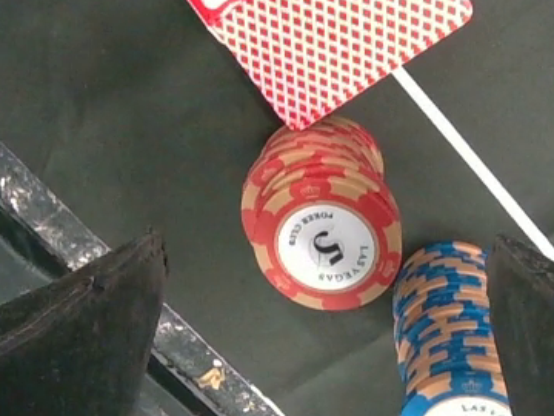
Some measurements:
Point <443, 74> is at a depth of 185 mm.
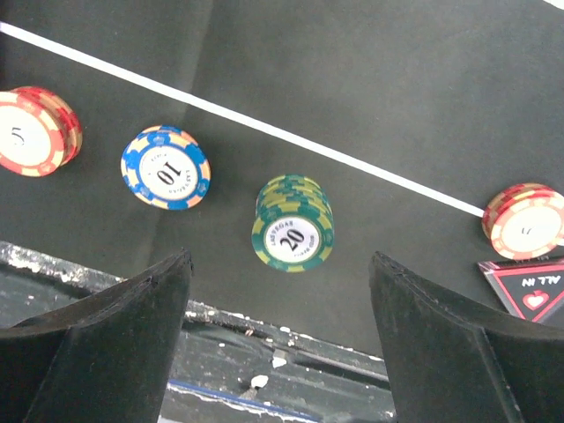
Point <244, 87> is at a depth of 163 mm.
